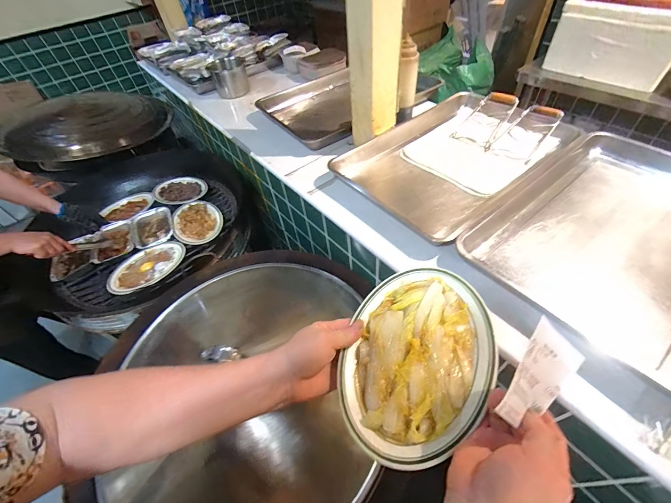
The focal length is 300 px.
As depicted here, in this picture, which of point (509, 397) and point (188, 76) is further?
point (188, 76)

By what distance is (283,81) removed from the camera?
4.480 ft

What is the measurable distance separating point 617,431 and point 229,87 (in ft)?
5.12

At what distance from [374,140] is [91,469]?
85.3cm

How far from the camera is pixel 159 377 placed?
1.058 ft

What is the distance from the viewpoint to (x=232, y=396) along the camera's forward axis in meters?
0.33

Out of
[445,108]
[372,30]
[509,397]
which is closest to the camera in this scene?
[509,397]

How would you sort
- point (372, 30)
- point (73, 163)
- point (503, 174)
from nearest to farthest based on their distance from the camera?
1. point (372, 30)
2. point (503, 174)
3. point (73, 163)

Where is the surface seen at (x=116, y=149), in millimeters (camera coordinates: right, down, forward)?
(-955, -445, 1309)

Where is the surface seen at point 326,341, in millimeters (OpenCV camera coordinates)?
(-11, 107, 356)

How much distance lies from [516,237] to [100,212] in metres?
1.45

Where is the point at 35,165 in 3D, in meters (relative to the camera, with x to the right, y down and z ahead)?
(-1.306, -0.371, 1.305)

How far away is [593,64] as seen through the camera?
1320mm

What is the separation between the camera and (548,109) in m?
0.85

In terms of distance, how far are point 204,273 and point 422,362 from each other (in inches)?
27.89

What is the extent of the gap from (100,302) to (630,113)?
2.52 meters

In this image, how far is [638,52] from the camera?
1.19 metres

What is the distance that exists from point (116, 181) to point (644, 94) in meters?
2.29

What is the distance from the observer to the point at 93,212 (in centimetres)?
114.7

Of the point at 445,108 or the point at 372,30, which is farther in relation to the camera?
the point at 445,108

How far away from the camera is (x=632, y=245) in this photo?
596mm

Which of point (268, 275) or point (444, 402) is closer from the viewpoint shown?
point (444, 402)

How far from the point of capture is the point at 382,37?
69.8 cm
